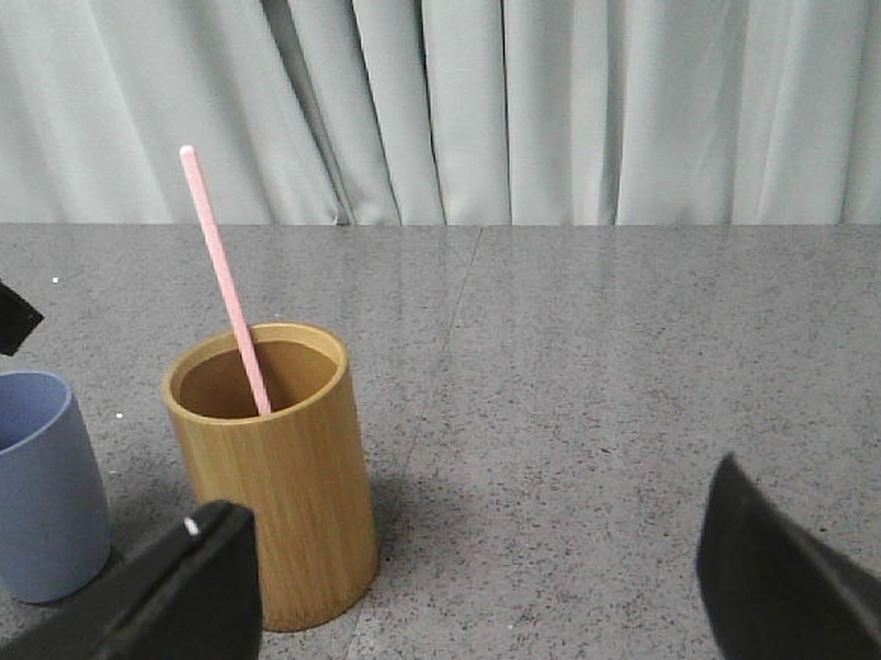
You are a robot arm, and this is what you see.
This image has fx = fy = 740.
Prompt: Does the pale pink chopstick lie left or right of the jaws?
Response: Left.

Prompt: Does the bamboo holder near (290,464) lie left or right of the jaws?
Response: Left.

Prompt: Does the smooth periwinkle-blue cup lie left or right of the jaws?
Response: Left.

Prompt: Would the jaws have to travel up or down in the wrist-cam image to be aimed directly at the pale pink chopstick?
Response: Up.

Prompt: find the forward offset of the bamboo holder from the fingertips along the tool axis
Response: 0.181 meters.

